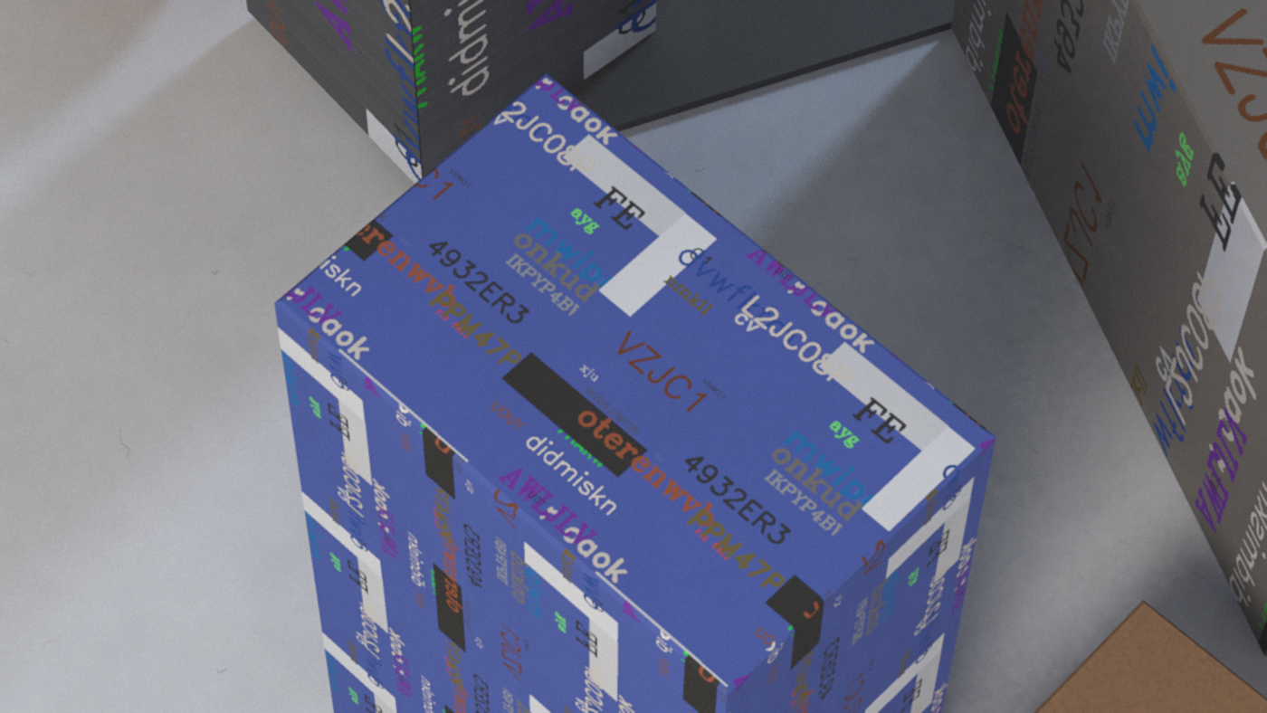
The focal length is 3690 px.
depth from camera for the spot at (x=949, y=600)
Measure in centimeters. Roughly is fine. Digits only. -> 65
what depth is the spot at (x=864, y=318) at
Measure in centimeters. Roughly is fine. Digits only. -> 82
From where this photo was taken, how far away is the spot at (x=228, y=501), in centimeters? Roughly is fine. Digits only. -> 79
